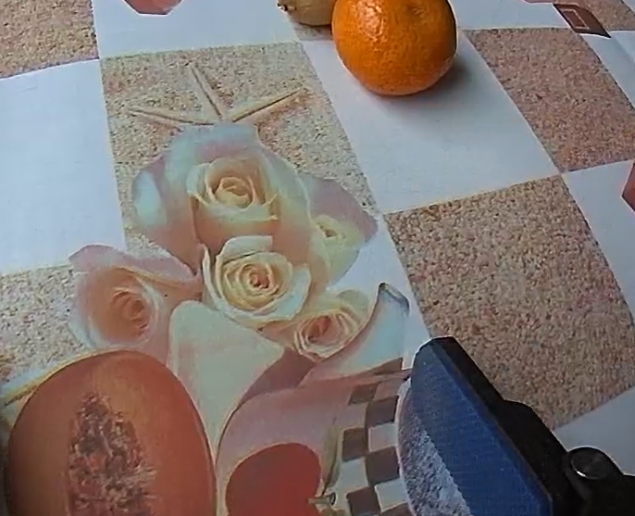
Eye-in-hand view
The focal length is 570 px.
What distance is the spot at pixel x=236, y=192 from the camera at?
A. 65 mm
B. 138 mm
B. 138 mm

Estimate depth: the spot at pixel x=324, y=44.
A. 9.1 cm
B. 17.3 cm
B. 17.3 cm

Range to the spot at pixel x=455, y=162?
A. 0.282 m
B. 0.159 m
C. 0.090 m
B. 0.159 m

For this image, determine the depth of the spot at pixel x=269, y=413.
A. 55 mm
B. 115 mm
B. 115 mm

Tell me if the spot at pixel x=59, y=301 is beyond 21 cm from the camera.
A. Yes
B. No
B. No

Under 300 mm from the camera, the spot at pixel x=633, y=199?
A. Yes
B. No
A. Yes

